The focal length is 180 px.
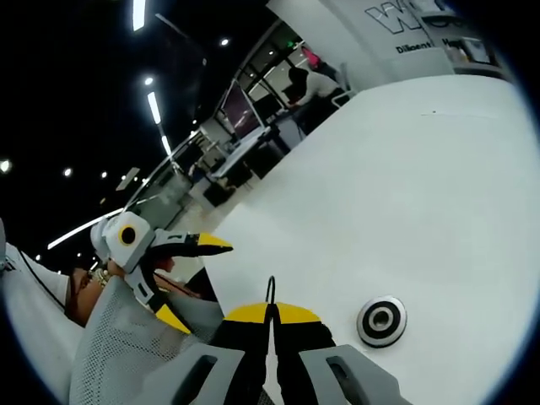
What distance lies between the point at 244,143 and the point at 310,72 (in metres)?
1.67

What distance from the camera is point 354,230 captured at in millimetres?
205

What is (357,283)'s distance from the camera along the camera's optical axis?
0.15 m

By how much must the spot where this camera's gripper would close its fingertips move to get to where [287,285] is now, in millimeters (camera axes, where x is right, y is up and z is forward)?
(14, -27, 86)

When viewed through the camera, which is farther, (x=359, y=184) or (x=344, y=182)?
(x=344, y=182)

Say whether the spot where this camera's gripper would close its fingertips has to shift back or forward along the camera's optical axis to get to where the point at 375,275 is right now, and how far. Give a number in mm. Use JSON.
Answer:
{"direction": "forward", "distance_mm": 21}

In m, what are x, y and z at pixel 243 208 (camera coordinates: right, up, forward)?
(-0.082, 0.017, 0.496)

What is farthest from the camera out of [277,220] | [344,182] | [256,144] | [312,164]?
[256,144]

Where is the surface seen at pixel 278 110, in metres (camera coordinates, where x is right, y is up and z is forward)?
(0.100, 1.644, 2.484)

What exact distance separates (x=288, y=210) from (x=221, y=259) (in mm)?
178

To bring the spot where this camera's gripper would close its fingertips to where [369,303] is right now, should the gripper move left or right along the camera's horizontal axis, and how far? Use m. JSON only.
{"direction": "right", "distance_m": 0.074}

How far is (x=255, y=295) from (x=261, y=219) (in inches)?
7.13

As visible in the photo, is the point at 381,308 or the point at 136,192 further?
the point at 136,192

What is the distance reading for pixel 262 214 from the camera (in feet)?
1.30

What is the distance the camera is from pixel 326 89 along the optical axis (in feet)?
5.29

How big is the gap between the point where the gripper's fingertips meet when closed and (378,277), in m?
0.10

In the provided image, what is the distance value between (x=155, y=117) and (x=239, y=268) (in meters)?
3.73

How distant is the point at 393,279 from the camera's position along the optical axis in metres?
0.13

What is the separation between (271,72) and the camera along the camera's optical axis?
298.7 cm

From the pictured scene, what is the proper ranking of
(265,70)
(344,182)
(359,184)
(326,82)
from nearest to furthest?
(359,184) < (344,182) < (326,82) < (265,70)

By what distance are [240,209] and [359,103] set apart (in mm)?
675

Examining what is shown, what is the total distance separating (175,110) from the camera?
10.616 feet

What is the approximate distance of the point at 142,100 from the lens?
201.0cm

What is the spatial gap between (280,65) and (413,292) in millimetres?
4073

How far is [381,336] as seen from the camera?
0.296 feet

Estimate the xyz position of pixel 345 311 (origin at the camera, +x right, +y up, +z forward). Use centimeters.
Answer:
(6.9, -9.2, 14.1)

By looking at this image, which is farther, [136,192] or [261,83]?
[136,192]
